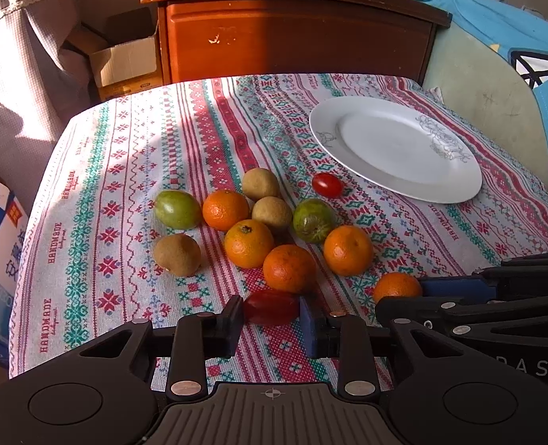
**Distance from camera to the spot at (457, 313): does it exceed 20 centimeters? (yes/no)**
No.

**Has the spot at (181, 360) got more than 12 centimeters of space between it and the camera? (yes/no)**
No.

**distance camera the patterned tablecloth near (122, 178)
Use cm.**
Approximately 24.5 centimeters.

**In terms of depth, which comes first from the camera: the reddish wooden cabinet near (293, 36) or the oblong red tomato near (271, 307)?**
The oblong red tomato.

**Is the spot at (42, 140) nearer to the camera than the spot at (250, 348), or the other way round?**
The spot at (250, 348).

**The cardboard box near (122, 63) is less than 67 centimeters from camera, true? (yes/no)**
Yes.

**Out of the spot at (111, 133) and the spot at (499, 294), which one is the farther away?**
The spot at (111, 133).

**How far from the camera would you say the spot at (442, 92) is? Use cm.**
Approximately 44.2 centimeters.

